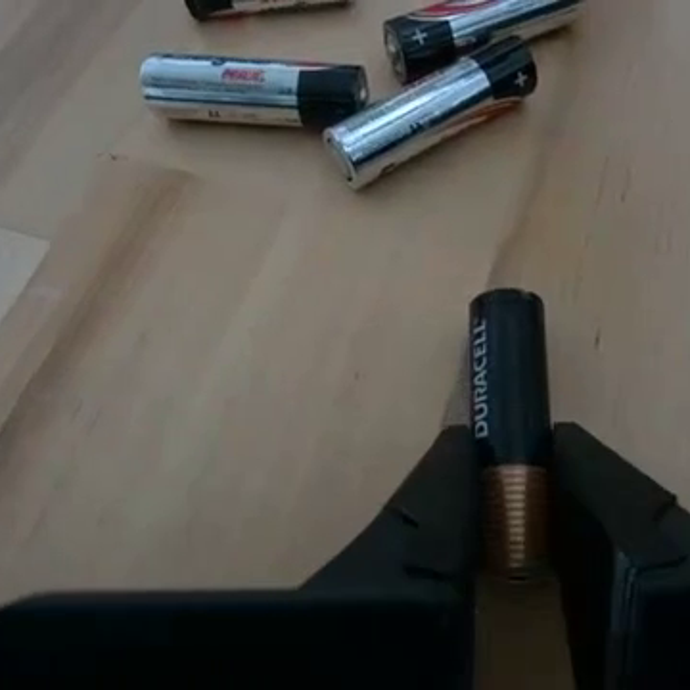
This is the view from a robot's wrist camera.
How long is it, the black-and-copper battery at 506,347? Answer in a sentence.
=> The true length of the black-and-copper battery at 506,347, not its pixel size, is 49 mm.
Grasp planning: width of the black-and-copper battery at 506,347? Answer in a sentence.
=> The true width of the black-and-copper battery at 506,347 is 12 mm.
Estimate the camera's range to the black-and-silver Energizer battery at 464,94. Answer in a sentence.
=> Relative to the camera, the black-and-silver Energizer battery at 464,94 sits at a depth of 137 mm.
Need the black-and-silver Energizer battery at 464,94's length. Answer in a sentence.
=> The longest visible dimension of the black-and-silver Energizer battery at 464,94 is 51 mm.
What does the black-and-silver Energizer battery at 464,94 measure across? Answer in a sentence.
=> Width-wise, the black-and-silver Energizer battery at 464,94 comes in at 13 mm.
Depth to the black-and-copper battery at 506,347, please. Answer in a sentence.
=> The range from the camera to the black-and-copper battery at 506,347 is 107 mm.
